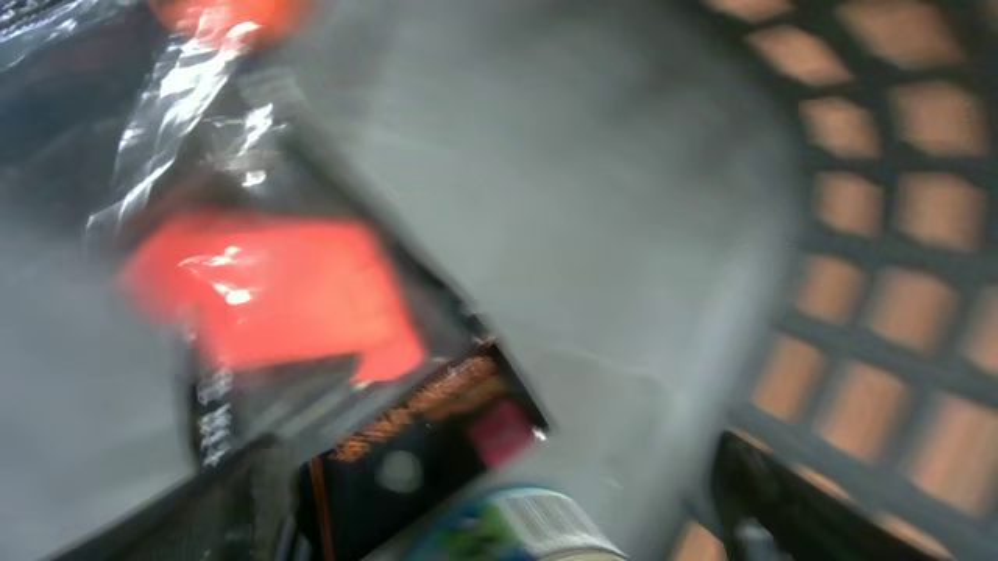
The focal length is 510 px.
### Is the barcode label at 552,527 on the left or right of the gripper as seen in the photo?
My answer: right.

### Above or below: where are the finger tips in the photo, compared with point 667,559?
In the photo, the finger tips are above point 667,559.

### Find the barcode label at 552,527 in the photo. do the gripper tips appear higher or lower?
In the photo, the gripper tips appear higher than the barcode label at 552,527.

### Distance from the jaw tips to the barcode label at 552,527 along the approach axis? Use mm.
26 millimetres more.

